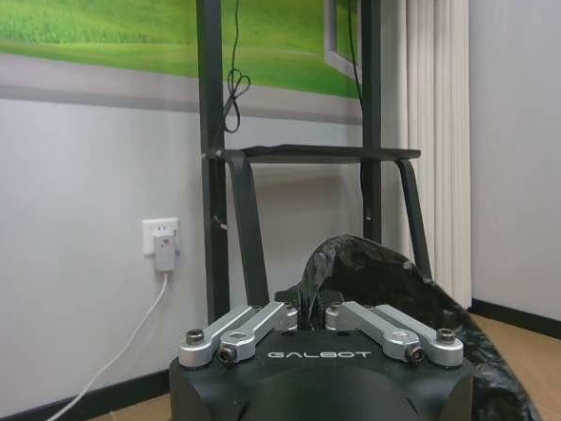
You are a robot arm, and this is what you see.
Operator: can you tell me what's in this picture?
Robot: a robot gripper labelled galbot is holding or touching a black plastic bag in front of a black metal stand, with a wall outlet, a white cable and a pale curtain around it.
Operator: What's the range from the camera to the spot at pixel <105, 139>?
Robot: It's roughly 82.9 cm from the lens.
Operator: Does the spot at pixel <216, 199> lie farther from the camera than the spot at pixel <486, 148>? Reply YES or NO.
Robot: NO
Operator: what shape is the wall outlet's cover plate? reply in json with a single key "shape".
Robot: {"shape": "rectangular"}
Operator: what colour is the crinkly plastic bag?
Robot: black
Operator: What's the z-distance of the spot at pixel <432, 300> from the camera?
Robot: I'd estimate 31.1 cm.
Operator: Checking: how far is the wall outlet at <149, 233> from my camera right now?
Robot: Maybe 88.5 cm.
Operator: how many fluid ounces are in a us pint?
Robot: 16 fluid ounces
